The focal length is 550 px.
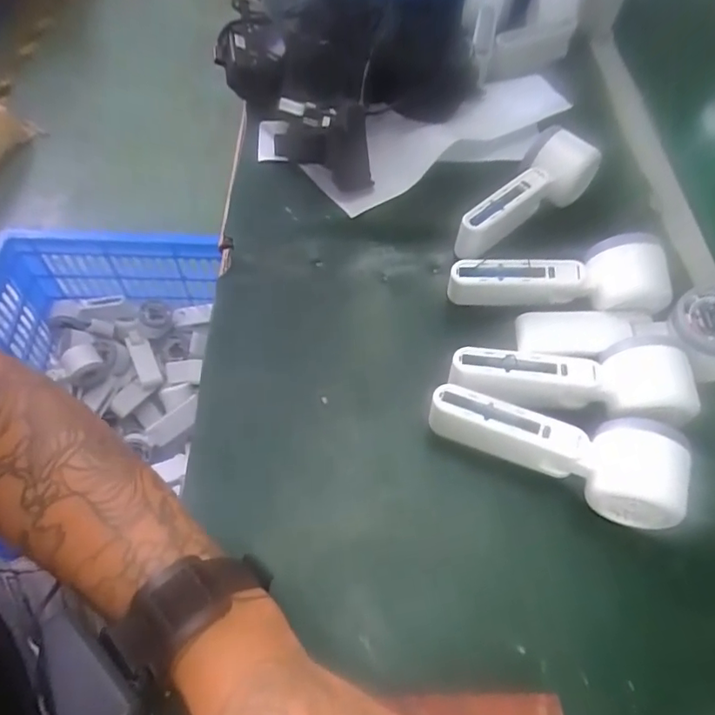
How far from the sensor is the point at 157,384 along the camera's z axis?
94.3cm

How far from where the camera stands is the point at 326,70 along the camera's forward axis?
50.8 cm

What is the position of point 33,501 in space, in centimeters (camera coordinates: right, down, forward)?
(-16.6, 7.4, 28.3)

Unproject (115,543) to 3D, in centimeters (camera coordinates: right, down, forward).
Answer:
(-11.8, 9.1, 27.1)

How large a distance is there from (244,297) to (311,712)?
0.29 meters

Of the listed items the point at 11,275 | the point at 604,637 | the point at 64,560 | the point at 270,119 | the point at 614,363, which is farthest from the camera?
the point at 11,275

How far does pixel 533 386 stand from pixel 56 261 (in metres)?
0.79

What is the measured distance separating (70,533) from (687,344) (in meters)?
0.41

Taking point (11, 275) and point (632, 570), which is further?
point (11, 275)

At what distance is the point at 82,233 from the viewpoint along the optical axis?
0.83m

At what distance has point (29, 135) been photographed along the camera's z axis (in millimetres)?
1369

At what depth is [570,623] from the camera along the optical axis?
0.34 meters

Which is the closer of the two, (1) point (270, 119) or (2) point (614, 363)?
(2) point (614, 363)

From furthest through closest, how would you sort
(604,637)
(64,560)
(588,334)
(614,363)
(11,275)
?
1. (11,275)
2. (588,334)
3. (614,363)
4. (604,637)
5. (64,560)

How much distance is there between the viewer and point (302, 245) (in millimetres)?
470

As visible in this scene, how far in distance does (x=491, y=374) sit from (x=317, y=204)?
0.732ft

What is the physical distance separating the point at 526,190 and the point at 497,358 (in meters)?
0.16

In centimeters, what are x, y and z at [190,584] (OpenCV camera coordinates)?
(-7.8, 10.6, 25.9)

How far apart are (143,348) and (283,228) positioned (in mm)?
562

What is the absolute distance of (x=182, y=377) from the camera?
3.001ft

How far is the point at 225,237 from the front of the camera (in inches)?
18.29

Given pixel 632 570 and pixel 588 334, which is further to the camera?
pixel 588 334

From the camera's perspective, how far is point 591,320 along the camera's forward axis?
0.43 m
